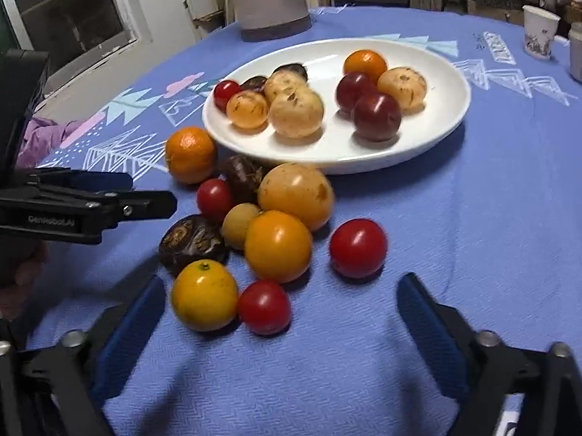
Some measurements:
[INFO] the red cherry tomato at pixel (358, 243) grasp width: 3.0 cm
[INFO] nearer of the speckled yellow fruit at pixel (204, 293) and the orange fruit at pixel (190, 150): the speckled yellow fruit
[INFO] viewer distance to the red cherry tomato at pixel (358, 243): 14.7 cm
